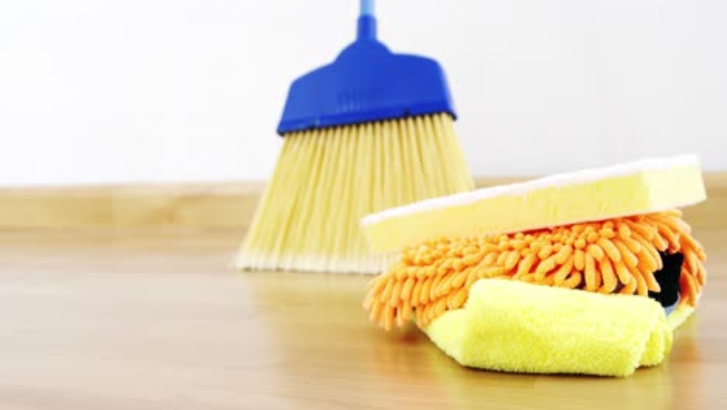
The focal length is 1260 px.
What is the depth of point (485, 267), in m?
1.067
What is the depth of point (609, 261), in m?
1.029
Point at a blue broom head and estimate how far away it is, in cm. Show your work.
Pixel: (365, 87)
Opposite edges: (286, 101), (443, 73)
Apparent size = √((443 - 286)² + (101 - 73)²) = 159 px
Real size ≈ 19.8 cm
Depth = focal length · real size / apparent size = 1260 · 19.8 / 159 = 156.9 cm
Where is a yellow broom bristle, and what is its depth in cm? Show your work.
Pixel: (348, 191)
Opposite edges: (236, 260), (454, 132)
Apparent size = √((454 - 236)² + (260 - 132)²) = 253 px
Real size ≈ 31.2 cm
Depth = focal length · real size / apparent size = 1260 · 31.2 / 253 = 155.4 cm
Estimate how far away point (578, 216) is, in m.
1.053
